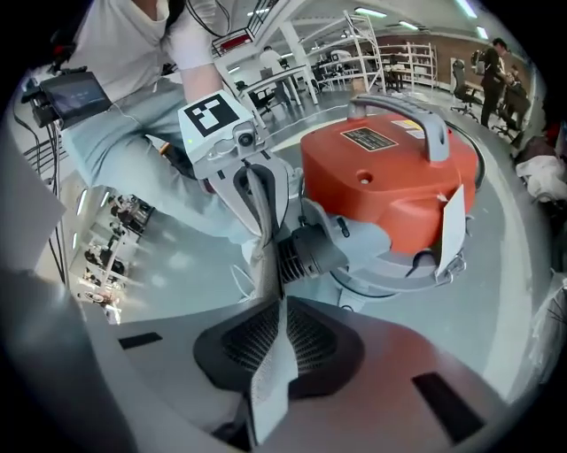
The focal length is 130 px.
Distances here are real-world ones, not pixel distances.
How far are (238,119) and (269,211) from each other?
0.125 m

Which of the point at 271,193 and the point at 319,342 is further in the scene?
the point at 271,193

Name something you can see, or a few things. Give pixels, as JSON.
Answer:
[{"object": "inlet", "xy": [306, 248]}, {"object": "latch", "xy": [451, 234]}, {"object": "cloth", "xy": [269, 371]}]

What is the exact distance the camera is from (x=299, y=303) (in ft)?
0.310

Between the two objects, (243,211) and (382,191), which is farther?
(243,211)

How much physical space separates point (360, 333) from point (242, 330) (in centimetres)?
6.5

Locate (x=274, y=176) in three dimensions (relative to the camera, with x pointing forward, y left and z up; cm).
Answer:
(17.4, 1.3, 7.4)

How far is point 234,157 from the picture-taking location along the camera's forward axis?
0.156 metres

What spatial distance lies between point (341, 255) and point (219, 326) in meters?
0.120

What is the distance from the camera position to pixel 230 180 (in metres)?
0.159

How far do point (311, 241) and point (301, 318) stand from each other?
3.01 inches

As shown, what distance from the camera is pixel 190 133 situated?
12.1 cm

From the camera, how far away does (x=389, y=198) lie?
0.311ft

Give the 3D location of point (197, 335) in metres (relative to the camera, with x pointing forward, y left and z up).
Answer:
(0.051, 0.045, -0.055)

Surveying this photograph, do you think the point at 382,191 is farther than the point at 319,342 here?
Yes

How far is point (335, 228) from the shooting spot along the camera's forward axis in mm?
130

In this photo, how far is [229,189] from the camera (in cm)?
15.7

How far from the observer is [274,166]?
172mm
